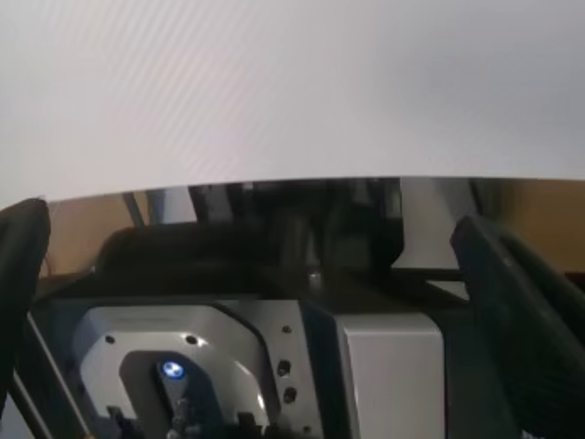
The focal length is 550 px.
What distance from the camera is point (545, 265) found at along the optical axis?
109 mm

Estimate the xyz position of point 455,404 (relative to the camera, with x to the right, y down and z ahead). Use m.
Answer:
(0.093, 0.108, 0.331)

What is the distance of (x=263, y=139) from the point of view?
0.923 ft

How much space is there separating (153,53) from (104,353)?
0.724 ft

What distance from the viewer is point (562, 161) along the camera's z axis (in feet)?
0.90

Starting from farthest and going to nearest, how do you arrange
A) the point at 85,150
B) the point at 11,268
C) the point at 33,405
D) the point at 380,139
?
1. the point at 33,405
2. the point at 85,150
3. the point at 380,139
4. the point at 11,268

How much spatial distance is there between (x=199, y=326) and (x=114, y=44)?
18.2 centimetres

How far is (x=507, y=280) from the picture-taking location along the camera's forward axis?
4.33 inches

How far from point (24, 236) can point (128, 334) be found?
0.908 ft

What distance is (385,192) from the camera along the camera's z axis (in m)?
0.30

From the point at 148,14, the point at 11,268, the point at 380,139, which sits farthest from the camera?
the point at 380,139

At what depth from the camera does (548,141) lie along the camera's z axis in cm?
26.8

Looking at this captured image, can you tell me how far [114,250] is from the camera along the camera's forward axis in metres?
0.41

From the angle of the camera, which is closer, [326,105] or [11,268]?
[11,268]

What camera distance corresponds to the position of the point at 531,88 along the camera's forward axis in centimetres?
25.5

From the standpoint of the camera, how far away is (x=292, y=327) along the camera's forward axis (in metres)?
0.35

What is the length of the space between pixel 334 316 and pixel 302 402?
0.323 feet

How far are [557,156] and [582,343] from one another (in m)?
0.20

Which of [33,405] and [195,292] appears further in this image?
[33,405]

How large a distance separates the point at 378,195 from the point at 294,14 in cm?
10.9

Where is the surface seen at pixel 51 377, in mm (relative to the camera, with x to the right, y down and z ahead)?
(-196, 129, 420)

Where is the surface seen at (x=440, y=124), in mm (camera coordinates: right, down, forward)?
(66, -43, 267)

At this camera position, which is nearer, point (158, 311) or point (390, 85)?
point (390, 85)
